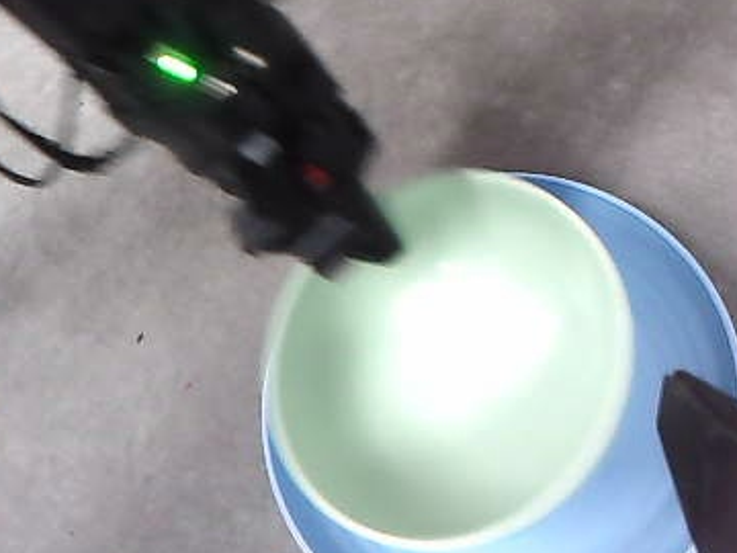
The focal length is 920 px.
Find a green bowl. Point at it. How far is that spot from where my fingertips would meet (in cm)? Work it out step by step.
Where the fingertips would meet: pixel (326, 403), depth ≈ 12.3 cm
Green bowl: pixel (451, 379), depth ≈ 38.0 cm
Forward = object depth - fingertip depth = 38.0 - 12.3 = 25.7 cm
Right of the fingertips ≈ 5.3 cm
Down from the fingertips ≈ 5.2 cm
Distance = sqrt(forward^2 + right^2 + down^2) = sqrt(25.7^2 + 5.3^2 + 5.2^2) = 26.8 cm
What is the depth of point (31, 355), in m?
0.505
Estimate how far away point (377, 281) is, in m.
0.399
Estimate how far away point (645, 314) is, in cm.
39.2
